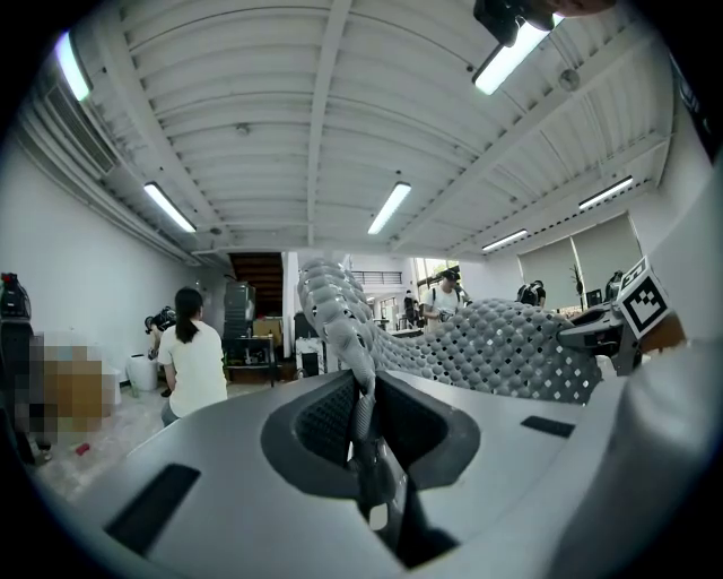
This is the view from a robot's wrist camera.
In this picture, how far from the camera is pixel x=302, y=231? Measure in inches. 121.5 in
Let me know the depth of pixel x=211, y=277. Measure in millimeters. 3557 mm
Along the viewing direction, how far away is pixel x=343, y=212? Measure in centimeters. 263.6 cm
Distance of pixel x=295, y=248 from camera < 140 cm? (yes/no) no
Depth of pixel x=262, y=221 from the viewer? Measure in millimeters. 2423 mm
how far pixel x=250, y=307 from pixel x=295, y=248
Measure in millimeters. 1549 mm
